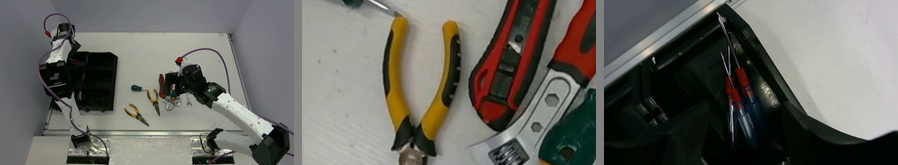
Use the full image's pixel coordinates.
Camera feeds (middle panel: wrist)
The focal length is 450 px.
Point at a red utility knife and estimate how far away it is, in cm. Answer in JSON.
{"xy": [524, 14], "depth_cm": 29.6}
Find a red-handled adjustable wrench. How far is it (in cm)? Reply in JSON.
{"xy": [587, 31], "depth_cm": 28.6}
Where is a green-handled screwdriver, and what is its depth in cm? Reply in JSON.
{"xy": [581, 133], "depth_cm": 27.1}
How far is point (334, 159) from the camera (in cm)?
34.9
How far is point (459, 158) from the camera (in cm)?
32.2
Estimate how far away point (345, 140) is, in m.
0.35
